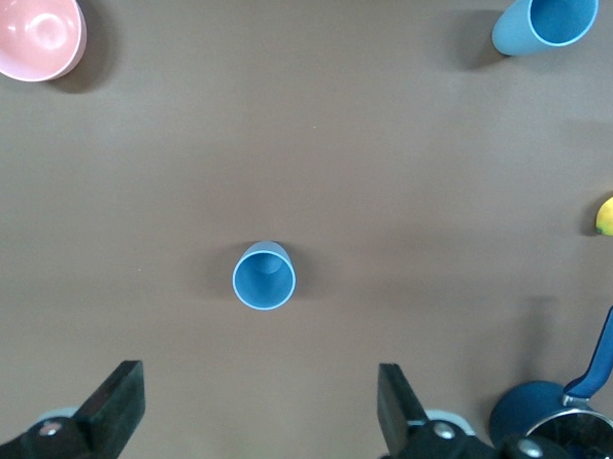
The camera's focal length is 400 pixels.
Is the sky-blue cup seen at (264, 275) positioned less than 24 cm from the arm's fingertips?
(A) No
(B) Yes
A
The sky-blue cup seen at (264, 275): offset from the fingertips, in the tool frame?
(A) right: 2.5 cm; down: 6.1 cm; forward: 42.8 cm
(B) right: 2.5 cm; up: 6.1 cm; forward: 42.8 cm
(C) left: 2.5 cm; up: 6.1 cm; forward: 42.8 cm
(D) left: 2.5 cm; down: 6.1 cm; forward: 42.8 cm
D
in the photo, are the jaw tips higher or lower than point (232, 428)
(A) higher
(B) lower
A
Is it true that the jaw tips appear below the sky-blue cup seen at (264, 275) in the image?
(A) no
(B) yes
B
